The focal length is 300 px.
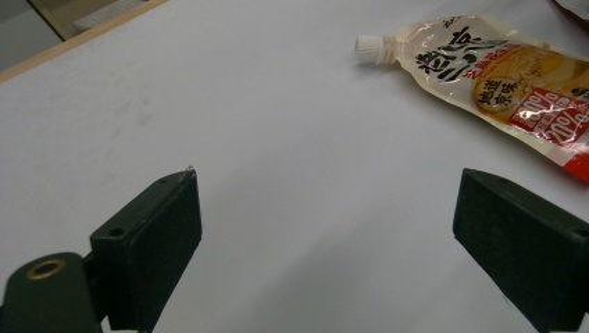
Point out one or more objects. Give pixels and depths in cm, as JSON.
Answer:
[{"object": "pouch", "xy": [500, 77], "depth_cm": 17.2}]

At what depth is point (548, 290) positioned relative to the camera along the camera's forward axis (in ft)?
0.214

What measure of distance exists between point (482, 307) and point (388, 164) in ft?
0.264

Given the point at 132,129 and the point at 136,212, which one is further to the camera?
the point at 132,129

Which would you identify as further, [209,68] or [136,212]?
[209,68]

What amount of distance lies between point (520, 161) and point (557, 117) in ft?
0.088

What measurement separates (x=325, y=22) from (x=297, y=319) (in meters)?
0.241

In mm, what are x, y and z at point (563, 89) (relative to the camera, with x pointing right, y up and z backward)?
(138, 40, -154)

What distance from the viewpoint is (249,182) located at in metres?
0.183

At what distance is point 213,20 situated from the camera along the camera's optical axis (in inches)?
12.22

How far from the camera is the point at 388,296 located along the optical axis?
0.434ft

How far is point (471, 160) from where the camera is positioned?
6.44 inches

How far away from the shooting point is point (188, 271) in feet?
0.512

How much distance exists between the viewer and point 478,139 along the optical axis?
0.170 m

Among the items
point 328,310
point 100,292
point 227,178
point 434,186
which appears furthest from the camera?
point 227,178

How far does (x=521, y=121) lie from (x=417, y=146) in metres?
0.053

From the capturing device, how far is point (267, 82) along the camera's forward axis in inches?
9.25

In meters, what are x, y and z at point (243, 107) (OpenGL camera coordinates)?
(-0.038, 0.044, -0.223)
